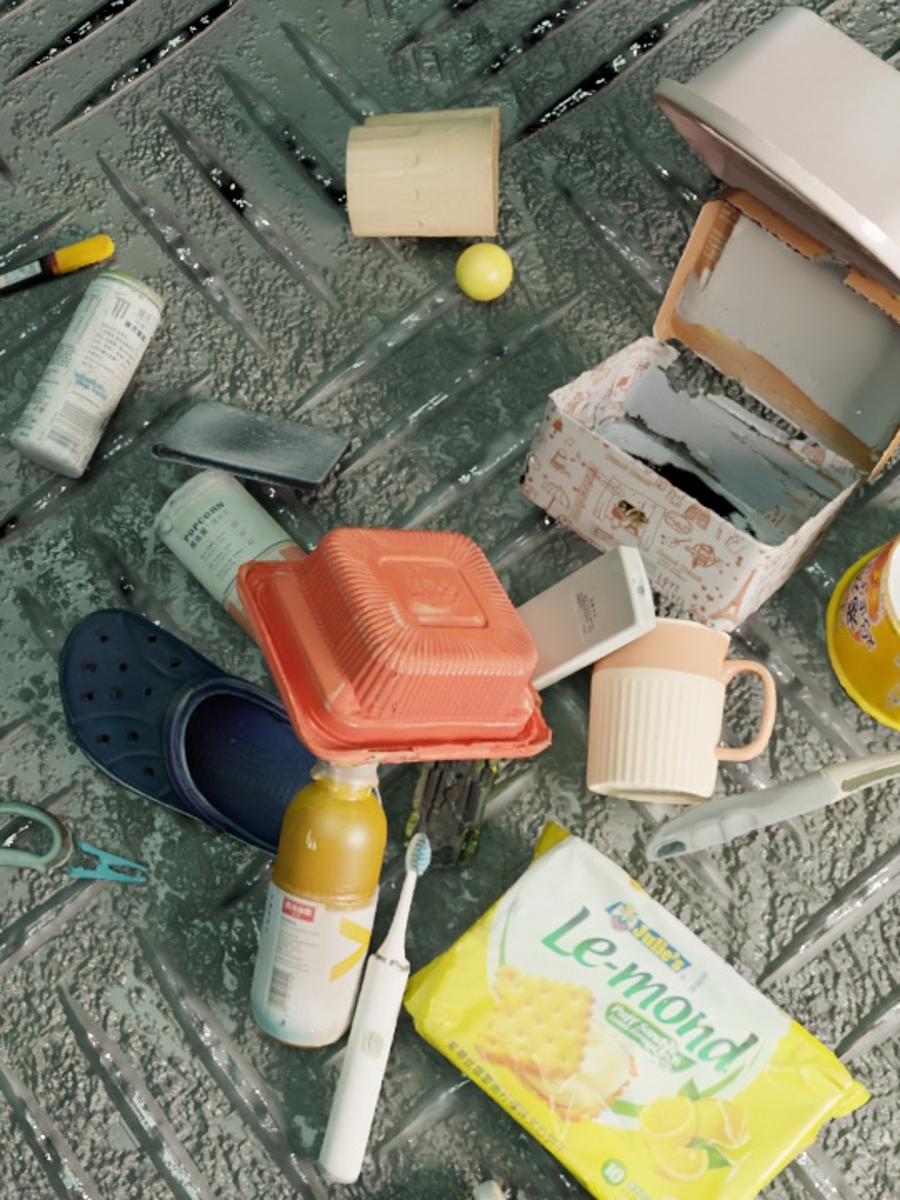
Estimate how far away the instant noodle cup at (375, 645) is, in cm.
94.9
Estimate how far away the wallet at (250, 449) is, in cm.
106.4
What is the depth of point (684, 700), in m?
0.93
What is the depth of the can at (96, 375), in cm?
111.5
